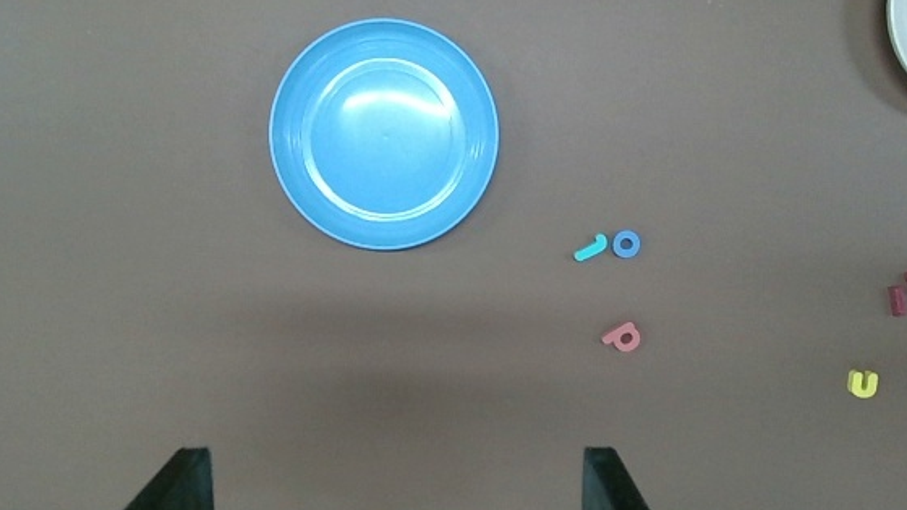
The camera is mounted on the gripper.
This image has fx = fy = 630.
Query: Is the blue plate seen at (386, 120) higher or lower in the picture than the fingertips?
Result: The blue plate seen at (386, 120) is higher in the picture.
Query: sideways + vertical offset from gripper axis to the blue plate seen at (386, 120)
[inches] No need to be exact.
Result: Shift 1 inch left and 5 inches up.
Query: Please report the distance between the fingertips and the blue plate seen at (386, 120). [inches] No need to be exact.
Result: 17 inches, roughly.
